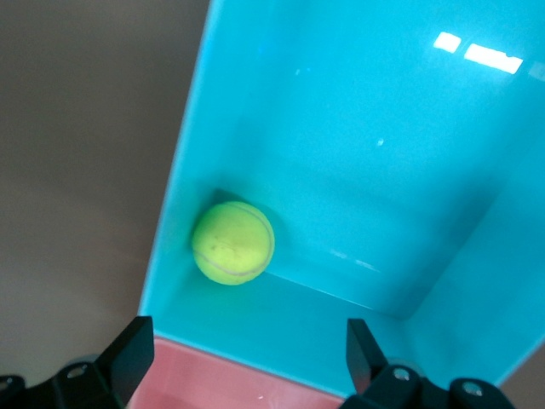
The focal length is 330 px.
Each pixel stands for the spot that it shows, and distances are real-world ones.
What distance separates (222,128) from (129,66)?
8.7cm

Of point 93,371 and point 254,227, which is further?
point 254,227

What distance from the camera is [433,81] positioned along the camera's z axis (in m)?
0.224

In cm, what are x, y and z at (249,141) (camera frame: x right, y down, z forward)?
(-1.9, -4.9, 25.2)

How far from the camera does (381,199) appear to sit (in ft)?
0.861

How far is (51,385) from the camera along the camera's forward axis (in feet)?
0.336

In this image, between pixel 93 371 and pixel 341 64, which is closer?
pixel 93 371

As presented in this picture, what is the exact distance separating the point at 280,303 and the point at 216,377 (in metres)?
0.158

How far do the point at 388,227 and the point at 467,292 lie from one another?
7.8cm

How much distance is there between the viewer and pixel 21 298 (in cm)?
34.0

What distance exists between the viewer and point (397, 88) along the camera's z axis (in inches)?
8.96

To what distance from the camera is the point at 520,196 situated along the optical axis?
0.243m

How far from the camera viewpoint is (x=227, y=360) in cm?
21.6

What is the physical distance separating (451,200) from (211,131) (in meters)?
0.191

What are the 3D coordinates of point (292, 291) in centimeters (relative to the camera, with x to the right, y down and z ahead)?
(1.6, 7.5, 28.9)

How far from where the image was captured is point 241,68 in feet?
0.679

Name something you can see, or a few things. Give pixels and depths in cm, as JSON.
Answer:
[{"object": "tennis ball", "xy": [232, 243], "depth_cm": 22.4}, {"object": "blue bin", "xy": [477, 51], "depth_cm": 21.4}]
